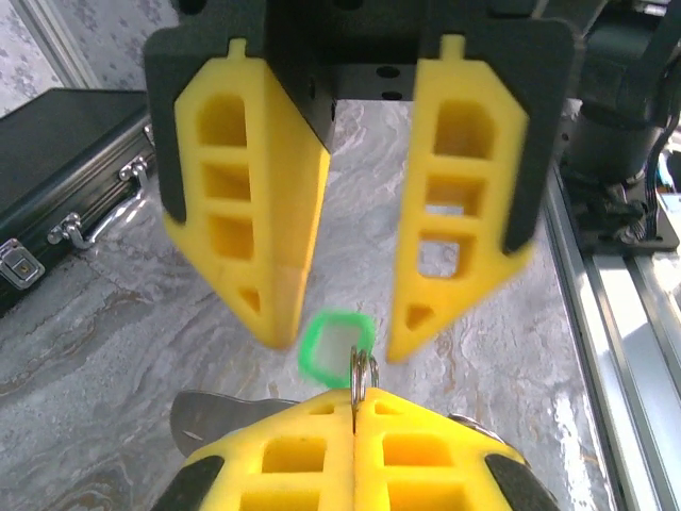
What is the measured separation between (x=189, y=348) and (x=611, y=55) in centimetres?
36.3

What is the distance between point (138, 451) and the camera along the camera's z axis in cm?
26.3

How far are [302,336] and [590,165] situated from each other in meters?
0.281

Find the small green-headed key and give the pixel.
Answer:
(332,346)

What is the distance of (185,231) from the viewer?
0.292 ft

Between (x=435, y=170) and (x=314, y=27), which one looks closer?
(x=435, y=170)

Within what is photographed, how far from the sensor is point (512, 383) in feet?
0.861

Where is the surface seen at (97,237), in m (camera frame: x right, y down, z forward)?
(-0.246, -0.018, 0.411)

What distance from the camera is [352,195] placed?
411mm

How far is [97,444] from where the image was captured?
0.884ft

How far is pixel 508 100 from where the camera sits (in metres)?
0.071

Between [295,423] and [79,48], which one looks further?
[79,48]

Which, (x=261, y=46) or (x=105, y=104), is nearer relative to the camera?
(x=261, y=46)

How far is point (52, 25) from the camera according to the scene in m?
0.671

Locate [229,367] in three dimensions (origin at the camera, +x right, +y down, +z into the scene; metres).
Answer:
(-0.083, 0.079, 0.297)

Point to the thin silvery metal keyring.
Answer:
(360,375)

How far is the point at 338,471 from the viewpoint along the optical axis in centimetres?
6.0

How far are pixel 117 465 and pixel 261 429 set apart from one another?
24.7cm

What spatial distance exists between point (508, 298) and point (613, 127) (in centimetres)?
16.0
